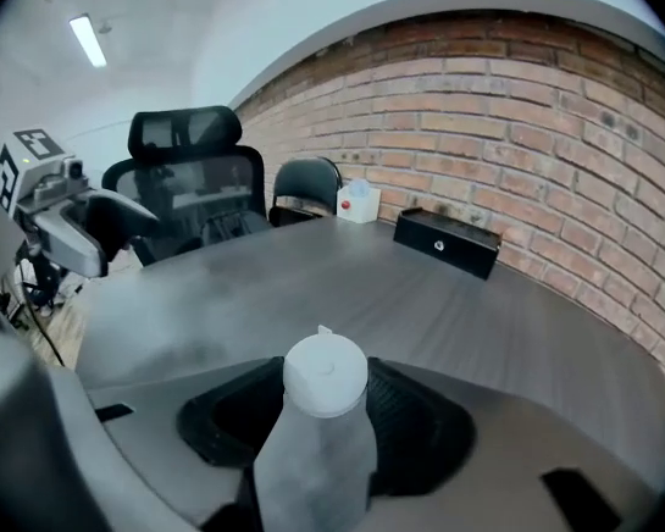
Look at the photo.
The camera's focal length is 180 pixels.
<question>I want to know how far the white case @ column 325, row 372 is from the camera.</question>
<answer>roughly 0.096m</answer>
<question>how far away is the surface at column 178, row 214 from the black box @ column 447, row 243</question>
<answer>roughly 0.717m</answer>
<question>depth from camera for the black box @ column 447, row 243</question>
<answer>roughly 0.369m</answer>
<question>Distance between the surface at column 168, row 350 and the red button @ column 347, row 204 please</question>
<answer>roughly 0.570m</answer>
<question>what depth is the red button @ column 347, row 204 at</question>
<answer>roughly 0.583m</answer>
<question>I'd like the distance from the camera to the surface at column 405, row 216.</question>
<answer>roughly 0.433m</answer>
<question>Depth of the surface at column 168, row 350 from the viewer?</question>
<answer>roughly 0.163m</answer>
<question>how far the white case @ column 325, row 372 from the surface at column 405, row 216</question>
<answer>roughly 0.425m</answer>
